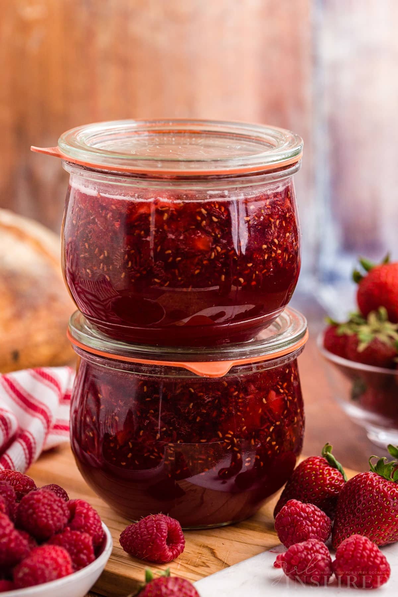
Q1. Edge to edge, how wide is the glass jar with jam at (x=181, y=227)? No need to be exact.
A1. Looks like 86 mm.

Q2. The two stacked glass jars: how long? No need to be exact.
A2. About 152 mm.

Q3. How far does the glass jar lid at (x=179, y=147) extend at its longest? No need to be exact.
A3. About 105 mm, I think.

